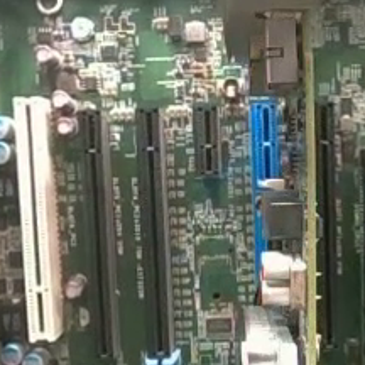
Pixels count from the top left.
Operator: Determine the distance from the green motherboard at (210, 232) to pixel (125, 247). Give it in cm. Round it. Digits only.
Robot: 3
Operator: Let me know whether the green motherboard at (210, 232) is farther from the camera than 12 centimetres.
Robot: yes
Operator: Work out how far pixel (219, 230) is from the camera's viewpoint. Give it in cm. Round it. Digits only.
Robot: 24
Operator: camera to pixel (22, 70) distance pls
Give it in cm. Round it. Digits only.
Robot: 25
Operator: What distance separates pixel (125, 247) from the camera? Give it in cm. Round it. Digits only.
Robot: 25
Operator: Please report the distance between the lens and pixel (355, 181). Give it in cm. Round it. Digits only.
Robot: 24
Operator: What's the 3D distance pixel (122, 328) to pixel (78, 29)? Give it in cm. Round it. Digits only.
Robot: 11
